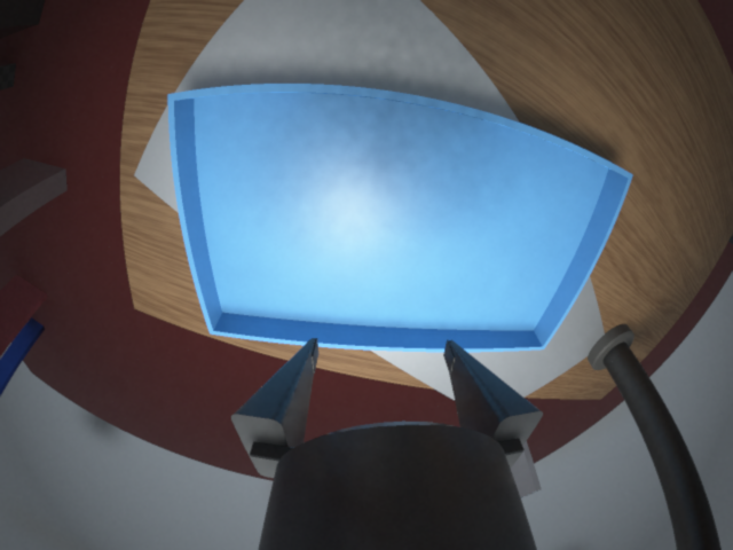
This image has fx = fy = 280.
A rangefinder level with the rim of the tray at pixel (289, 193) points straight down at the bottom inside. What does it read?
0.026 metres
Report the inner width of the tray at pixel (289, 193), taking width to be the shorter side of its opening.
0.195 metres
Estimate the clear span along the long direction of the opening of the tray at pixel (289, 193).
0.339 metres
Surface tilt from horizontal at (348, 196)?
0 degrees
